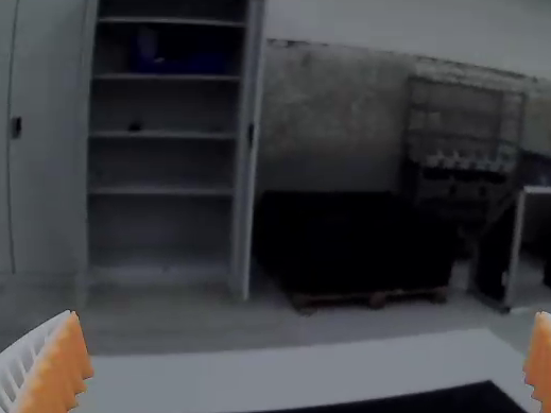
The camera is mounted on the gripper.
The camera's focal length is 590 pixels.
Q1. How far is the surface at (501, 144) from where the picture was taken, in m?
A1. 4.443 m

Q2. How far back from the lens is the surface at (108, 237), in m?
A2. 3.781 m

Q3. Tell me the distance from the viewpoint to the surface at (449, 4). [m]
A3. 4.149 m

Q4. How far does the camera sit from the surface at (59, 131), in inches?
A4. 128.6 in

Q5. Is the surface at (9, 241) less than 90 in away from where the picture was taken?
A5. no

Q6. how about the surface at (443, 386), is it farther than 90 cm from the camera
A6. yes

